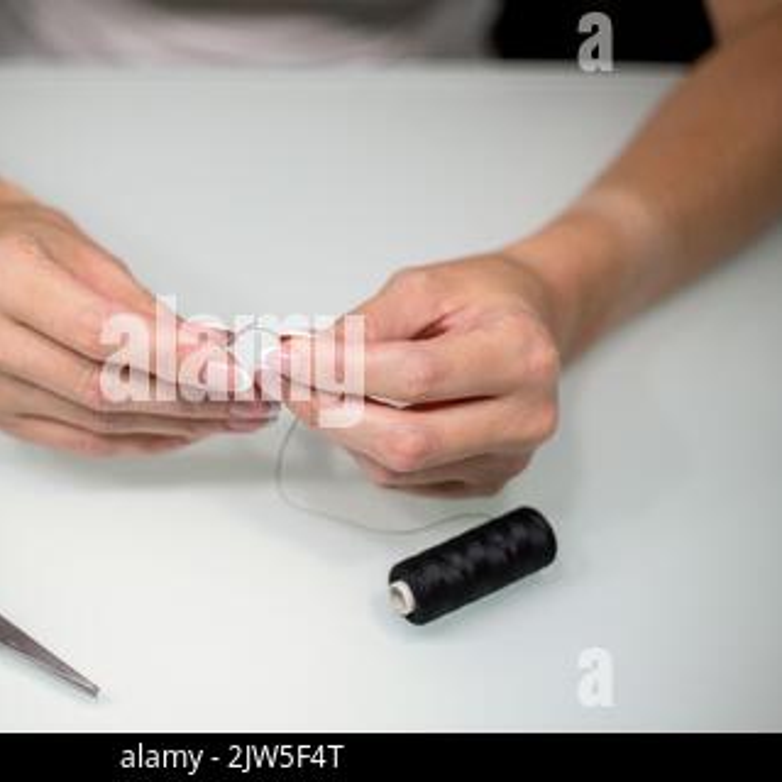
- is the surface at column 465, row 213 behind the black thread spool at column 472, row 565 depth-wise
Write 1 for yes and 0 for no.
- 1
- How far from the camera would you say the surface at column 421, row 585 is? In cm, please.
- 59.4 centimeters
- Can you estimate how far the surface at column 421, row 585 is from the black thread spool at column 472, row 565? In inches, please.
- 0.7 inches
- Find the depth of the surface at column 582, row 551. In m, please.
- 0.628 meters
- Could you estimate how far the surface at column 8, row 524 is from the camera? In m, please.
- 0.631 meters
